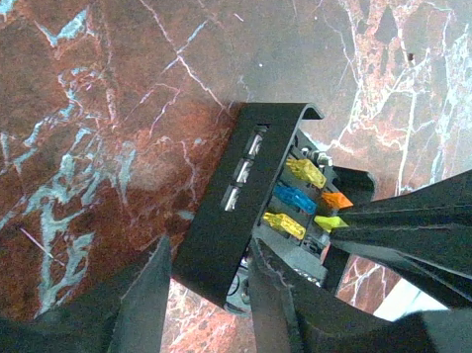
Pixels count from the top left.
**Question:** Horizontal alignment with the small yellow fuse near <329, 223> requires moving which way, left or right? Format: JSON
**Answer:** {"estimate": "right"}

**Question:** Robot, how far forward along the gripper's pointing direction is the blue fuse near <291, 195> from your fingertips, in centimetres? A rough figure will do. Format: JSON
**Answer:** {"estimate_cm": 2}

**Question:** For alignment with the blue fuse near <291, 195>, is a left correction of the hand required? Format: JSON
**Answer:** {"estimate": false}

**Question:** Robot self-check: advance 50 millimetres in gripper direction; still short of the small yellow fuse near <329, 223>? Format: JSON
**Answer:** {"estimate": false}

